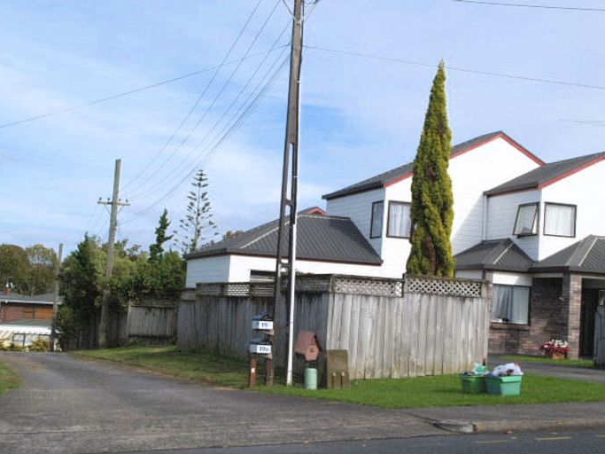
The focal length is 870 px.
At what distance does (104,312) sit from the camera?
40.2 m

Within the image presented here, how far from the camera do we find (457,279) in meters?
21.1

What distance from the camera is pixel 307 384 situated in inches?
714

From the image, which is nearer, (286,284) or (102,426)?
(102,426)

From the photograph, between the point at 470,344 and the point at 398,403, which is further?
the point at 470,344

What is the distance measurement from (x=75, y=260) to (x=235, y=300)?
20967mm

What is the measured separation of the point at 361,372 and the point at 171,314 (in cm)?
1852

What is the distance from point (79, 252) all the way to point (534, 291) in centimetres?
2280

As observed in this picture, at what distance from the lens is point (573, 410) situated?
46.6ft

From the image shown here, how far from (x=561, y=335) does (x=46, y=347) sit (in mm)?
36487

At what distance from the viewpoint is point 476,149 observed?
36.7 m

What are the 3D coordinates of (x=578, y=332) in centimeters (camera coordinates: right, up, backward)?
(984, -377, -3089)

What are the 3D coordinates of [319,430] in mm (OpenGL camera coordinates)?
(236, -2847, -12149)

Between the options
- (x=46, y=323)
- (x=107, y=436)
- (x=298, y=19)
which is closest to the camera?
(x=107, y=436)

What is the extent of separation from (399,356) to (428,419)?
23.7 feet

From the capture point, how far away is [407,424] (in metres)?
12.7

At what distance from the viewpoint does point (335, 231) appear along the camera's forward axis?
3688 cm

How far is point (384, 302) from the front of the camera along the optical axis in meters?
20.1

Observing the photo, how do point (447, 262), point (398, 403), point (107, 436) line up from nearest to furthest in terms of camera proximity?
point (107, 436) → point (398, 403) → point (447, 262)

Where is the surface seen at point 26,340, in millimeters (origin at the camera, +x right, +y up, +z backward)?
(-21623, -8906, -67842)

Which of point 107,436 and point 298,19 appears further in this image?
point 298,19

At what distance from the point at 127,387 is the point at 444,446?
30.2 ft

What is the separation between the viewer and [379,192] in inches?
1405
